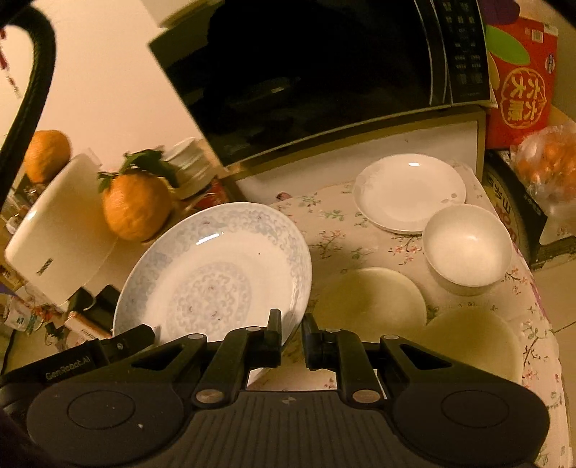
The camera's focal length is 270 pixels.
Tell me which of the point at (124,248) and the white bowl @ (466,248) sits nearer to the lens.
white bowl @ (466,248)
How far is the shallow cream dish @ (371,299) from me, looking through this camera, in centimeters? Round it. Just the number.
28
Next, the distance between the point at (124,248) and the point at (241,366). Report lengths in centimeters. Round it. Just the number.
40
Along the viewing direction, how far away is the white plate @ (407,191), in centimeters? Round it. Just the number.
39
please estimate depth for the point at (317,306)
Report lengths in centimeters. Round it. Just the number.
28
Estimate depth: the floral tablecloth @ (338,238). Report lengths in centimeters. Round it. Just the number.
38
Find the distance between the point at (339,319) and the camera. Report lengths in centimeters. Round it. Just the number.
28
